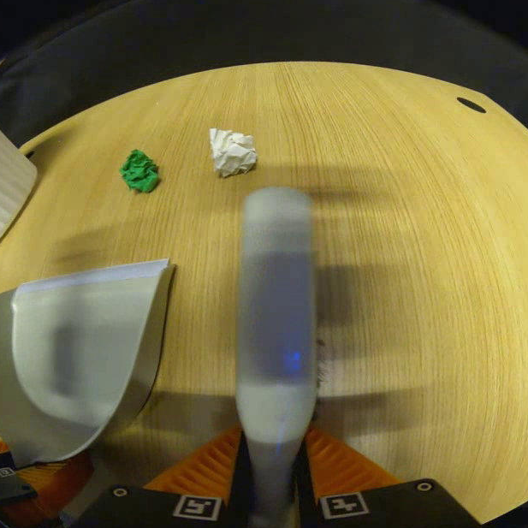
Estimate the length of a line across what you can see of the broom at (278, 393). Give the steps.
Actual span ≈ 3.5 cm
Edge pixels: (236, 393), (317, 393)
Apparent span = 317 − 236 = 81 px
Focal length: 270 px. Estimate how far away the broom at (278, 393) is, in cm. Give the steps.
Depth = focal length × actual span / apparent span = 270 × 3.5 / 81 = 11.7 cm
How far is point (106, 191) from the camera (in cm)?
23.0
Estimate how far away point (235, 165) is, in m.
0.201
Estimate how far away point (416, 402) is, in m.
0.147
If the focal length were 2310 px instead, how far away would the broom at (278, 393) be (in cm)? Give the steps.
Depth = focal length × actual span / apparent span = 2310 × 3.5 / 81 = 99.8 cm
